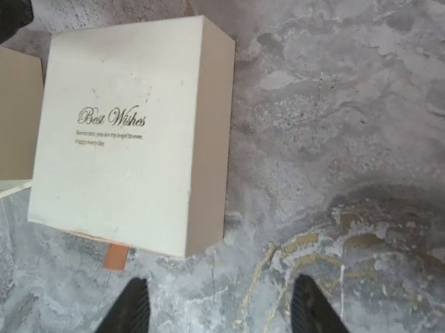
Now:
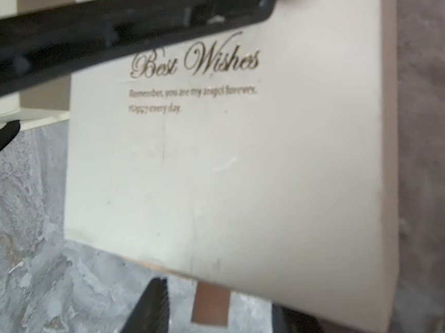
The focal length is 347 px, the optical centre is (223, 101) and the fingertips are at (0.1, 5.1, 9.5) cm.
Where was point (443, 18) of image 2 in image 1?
[245, 99]
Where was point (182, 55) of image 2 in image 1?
[107, 114]
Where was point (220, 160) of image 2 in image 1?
[122, 174]
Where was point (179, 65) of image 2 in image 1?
[105, 119]
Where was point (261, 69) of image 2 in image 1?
[146, 126]
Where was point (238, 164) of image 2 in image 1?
[131, 176]
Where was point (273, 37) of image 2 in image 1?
[152, 110]
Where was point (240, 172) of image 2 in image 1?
[131, 180]
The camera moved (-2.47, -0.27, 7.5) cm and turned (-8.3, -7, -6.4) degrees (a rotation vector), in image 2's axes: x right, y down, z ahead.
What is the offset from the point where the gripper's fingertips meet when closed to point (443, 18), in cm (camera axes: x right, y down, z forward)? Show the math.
In image 1: (245, 99)
Lens distortion: small
Without the rotation = (245, 99) rotated by (8.3, 7, 6.4) degrees = (292, 53)
Shift in x = 292 - 443 = -151 px
Pixels from centre = 292 - 223 = 69 px
Depth = (focal length * move right - pixels from centre * move ahead) / shift = (347 * (-2.47) - 69 * 7.5) / (-151) = (-857.09 - 517.5) / (-151) = -1374.59 / (-151) = 9.1 cm
Right of the camera ≈ 5.8 cm
Down from the camera ≈ -2.0 cm
Offset = (right, down, depth) - fingertips = (5.8, -2.0, 9.1) - (0.1, 5.1, 9.5) = (5.7, -7.1, -0.4) cm
If I closed now, would that point be between the fingertips? no
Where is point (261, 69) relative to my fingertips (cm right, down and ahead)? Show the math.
In image 1: (146, 126)
Lens distortion: small
Without the rotation = (146, 126) rotated by (8.3, 7, 6.4) degrees = (190, 69)
Shift in x = 190 - 261 = -71 px
Pixels from centre = 190 - 223 = -33 px
Depth = (focal length * move right - pixels from centre * move ahead) / shift = (347 * (-2.47) - (-33) * 7.5) / (-71) = (-857.09 - (-247.5)) / (-71) = -609.59 / (-71) = 8.6 cm
Right of the camera = (x - centre x) * depth / focal length = (261 - 223) * 8.6 / 347 = 0.9 cm
Down from the camera = (y - centre y) * depth / focal length = (69 - 101) * 8.6 / 347 = -0.8 cm
Offset = (right, down, depth) - fingertips = (0.9, -0.8, 8.6) - (0.1, 5.1, 9.5) = (0.8, -5.9, -0.9) cm
If I closed now, would that point be between the fingertips? no
